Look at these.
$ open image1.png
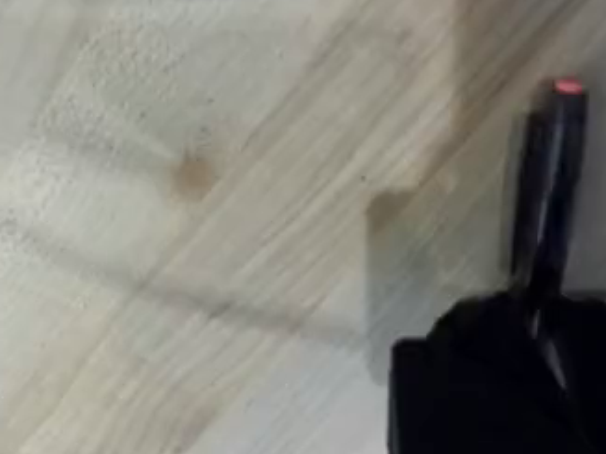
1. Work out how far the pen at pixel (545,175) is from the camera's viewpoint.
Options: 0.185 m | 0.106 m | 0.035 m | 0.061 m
0.185 m
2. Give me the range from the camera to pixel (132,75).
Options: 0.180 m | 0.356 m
0.180 m
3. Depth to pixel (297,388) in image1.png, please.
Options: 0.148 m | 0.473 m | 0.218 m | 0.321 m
0.218 m
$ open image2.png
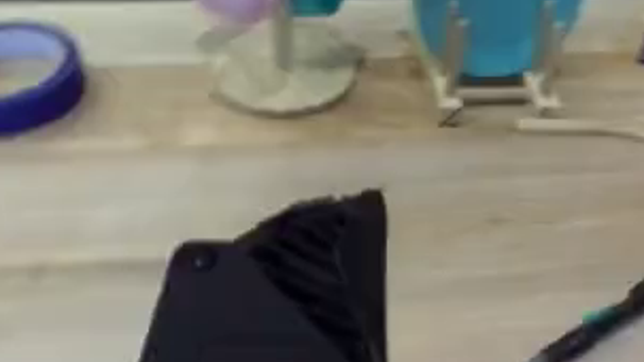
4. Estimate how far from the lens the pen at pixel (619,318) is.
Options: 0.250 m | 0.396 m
0.396 m
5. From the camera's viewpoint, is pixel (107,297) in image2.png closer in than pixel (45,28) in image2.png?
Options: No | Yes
Yes
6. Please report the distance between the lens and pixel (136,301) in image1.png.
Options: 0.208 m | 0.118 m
0.208 m
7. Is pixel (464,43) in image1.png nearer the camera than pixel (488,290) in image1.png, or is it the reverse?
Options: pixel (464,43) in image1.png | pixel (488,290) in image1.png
pixel (464,43) in image1.png
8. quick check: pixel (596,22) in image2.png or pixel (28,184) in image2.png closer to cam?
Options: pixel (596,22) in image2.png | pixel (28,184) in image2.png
pixel (28,184) in image2.png
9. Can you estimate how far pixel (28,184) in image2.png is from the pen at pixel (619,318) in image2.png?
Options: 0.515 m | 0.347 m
0.347 m
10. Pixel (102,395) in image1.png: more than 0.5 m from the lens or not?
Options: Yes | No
No
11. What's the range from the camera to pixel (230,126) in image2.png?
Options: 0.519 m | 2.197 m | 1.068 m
0.519 m
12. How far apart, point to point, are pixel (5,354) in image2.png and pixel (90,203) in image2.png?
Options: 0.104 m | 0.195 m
0.104 m
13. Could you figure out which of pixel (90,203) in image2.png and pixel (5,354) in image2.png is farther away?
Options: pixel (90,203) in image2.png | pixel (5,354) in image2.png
pixel (90,203) in image2.png
